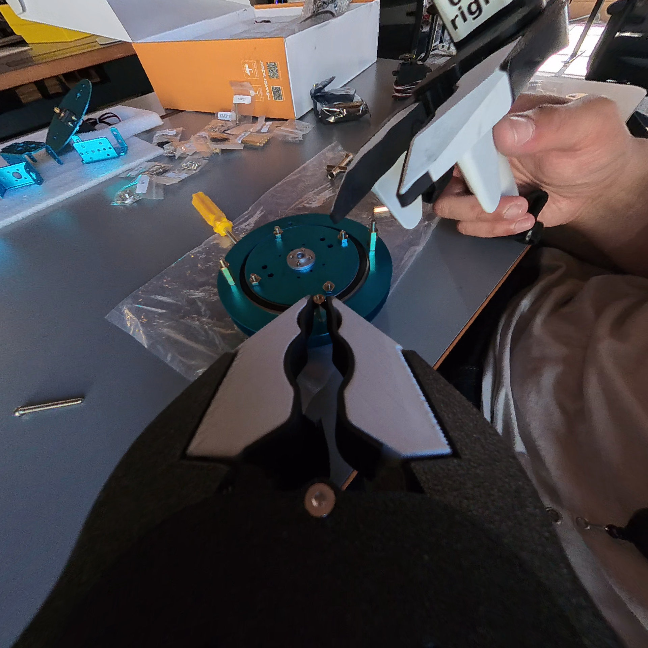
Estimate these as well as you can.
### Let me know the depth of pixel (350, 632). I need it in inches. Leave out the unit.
1.5

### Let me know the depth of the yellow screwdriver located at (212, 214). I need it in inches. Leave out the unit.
10.0

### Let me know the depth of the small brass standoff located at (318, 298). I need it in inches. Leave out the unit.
5.6

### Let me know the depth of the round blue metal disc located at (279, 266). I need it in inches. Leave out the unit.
6.7

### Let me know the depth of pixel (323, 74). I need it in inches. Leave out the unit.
16.8

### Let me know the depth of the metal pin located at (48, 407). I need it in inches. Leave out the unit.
6.6

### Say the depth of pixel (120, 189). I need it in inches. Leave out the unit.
12.9

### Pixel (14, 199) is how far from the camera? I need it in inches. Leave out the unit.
12.8

